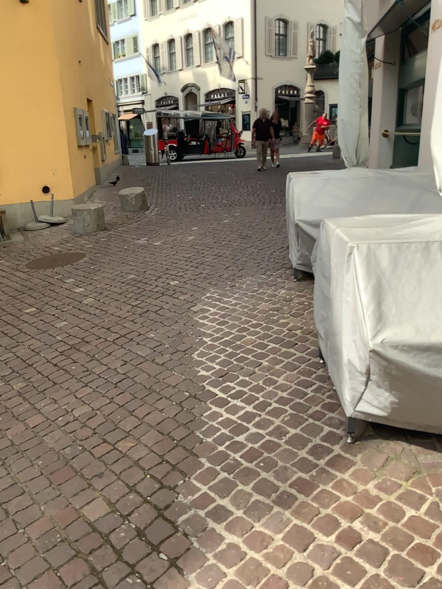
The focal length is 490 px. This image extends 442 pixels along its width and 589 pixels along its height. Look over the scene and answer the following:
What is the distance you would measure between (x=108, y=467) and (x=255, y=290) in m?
2.42

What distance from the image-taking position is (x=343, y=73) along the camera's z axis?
15.4ft

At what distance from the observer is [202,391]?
2863mm

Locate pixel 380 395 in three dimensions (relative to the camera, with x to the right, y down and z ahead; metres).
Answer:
(0.69, 0.46, 2.09)

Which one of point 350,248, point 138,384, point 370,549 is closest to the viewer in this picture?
point 370,549

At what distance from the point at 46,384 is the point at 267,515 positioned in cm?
187

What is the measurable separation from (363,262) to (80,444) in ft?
5.48

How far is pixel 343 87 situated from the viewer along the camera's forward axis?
15.5ft

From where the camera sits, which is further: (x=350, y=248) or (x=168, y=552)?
(x=350, y=248)

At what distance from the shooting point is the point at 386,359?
1875mm

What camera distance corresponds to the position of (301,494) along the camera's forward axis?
1.99 meters

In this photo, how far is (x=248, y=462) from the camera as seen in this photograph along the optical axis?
221cm

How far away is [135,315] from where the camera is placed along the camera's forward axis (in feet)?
13.7

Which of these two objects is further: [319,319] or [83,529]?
[319,319]

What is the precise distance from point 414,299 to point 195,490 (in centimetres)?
121

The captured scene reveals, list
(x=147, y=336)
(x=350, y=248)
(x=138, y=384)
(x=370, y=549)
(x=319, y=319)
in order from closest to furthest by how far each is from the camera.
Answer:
1. (x=370, y=549)
2. (x=350, y=248)
3. (x=319, y=319)
4. (x=138, y=384)
5. (x=147, y=336)

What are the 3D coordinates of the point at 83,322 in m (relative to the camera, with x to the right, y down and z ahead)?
(-1.18, 0.29, 4.18)

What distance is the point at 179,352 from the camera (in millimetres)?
3400

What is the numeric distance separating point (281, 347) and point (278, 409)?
29.8 inches

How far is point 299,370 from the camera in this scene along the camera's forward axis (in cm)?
297

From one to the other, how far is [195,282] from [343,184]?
5.46 ft

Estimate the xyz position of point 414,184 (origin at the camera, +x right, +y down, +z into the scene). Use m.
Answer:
(1.71, -0.92, 4.29)

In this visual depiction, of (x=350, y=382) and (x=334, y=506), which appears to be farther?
(x=350, y=382)
